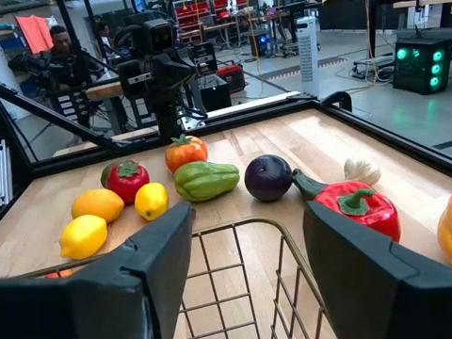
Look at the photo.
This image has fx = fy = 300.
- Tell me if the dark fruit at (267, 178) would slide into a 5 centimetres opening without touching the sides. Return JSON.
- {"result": false}
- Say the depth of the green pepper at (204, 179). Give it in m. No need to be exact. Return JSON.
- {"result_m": 0.45}
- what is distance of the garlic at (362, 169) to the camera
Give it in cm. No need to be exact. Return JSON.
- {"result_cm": 41}
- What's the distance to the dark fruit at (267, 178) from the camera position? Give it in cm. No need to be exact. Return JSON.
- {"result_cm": 42}
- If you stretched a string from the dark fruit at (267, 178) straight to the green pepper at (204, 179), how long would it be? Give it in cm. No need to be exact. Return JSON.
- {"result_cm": 9}
